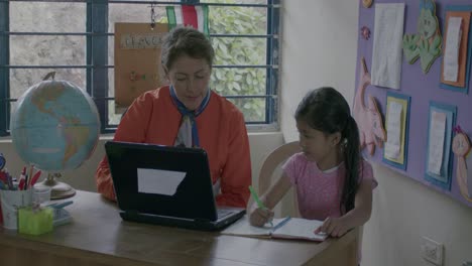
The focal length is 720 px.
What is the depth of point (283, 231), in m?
2.051
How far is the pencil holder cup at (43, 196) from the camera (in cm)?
235.0
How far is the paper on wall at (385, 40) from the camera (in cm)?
278.5
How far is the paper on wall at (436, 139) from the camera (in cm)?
246.1
